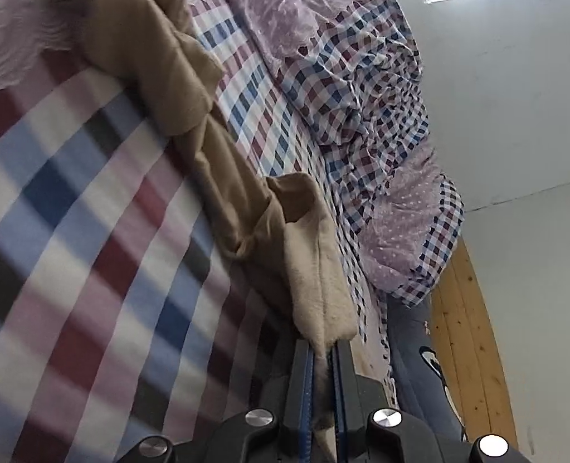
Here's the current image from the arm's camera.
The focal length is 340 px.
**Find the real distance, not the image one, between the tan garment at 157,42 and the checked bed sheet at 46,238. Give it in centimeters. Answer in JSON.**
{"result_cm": 11.4}

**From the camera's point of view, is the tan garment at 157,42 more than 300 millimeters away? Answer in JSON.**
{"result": false}

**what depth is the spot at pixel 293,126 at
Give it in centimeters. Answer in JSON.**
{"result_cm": 62.8}

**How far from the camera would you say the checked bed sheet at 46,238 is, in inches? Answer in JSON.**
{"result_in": 5.0}

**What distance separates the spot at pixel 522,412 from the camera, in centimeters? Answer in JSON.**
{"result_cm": 94.1}

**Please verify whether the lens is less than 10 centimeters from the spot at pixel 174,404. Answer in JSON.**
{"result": false}

